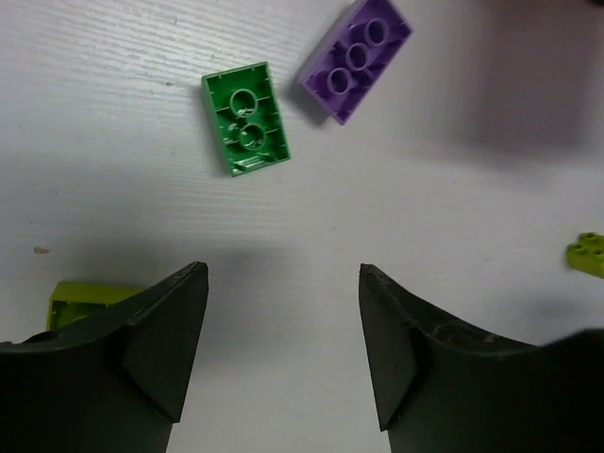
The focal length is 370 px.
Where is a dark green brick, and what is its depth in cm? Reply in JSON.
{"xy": [245, 119], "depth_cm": 18.4}
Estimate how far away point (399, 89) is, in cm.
22.7
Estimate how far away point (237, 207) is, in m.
0.208
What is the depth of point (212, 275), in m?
0.213
